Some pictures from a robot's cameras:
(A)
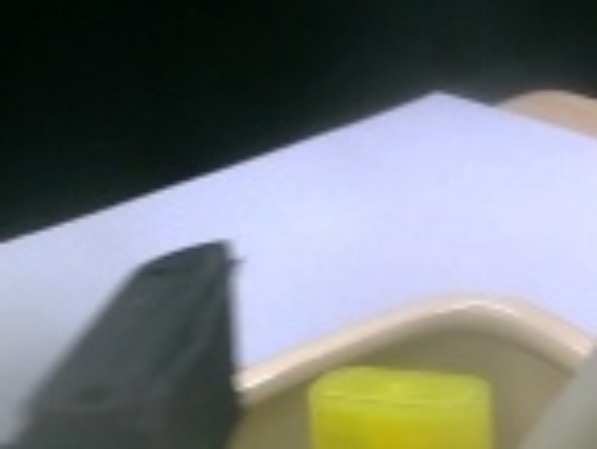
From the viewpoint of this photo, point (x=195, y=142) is 32.4 inches away.
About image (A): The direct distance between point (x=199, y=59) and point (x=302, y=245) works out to 16.0 inches.
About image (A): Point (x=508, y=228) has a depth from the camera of 16.4 inches.
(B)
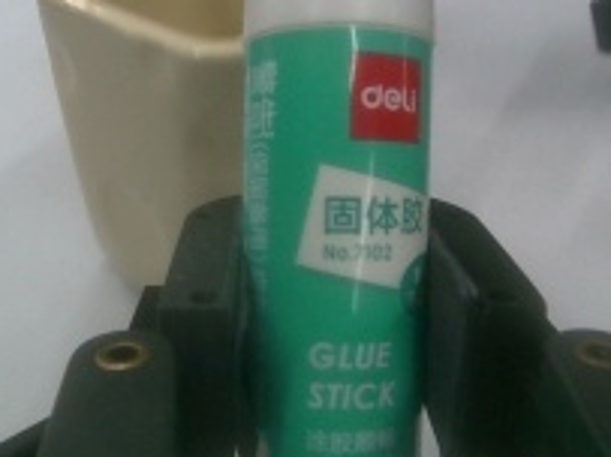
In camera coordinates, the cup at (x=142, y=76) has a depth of 6.0 inches.
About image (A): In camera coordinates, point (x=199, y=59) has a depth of 31.6 inches.
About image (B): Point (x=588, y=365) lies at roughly 2.7 inches from the camera.
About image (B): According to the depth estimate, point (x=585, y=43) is 14.6 inches from the camera.
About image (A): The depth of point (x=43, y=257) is 18.6 inches.
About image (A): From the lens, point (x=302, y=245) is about 17.2 inches away.
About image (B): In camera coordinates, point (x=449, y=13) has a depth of 15.5 inches.
